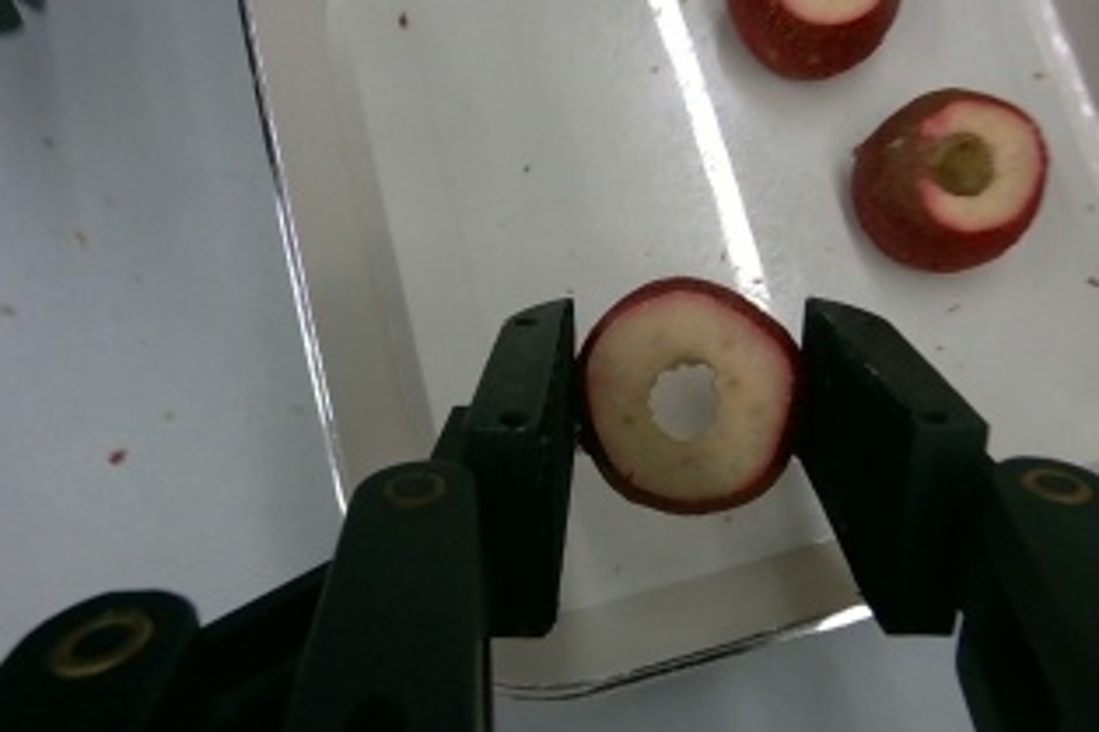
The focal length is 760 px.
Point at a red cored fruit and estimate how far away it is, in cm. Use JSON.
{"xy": [726, 443], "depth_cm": 8.2}
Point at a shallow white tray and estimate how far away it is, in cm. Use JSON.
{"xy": [540, 145], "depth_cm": 14.0}
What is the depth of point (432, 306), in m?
0.136
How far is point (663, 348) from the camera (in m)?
0.083
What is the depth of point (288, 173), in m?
0.125
